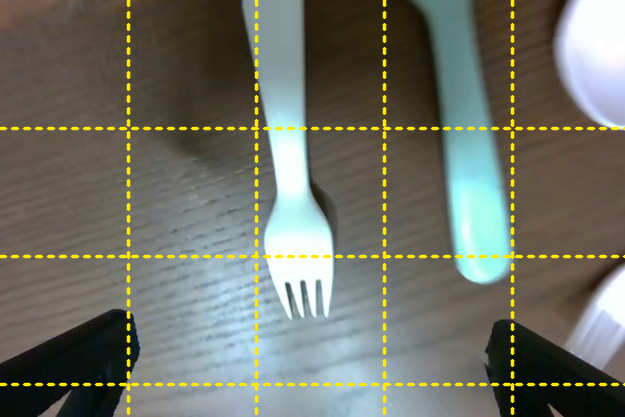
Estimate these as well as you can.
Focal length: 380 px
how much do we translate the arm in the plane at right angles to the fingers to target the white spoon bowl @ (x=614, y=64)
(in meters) Right by 0.11 m / up by 0.06 m
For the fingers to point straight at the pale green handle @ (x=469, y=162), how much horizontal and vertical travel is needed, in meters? Right by 0.06 m / up by 0.03 m
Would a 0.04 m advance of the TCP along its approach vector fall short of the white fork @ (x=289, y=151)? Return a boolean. True
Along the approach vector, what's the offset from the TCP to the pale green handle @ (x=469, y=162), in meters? 0.06 m
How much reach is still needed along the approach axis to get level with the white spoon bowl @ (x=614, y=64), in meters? 0.07 m
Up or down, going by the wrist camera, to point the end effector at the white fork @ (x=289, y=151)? Up
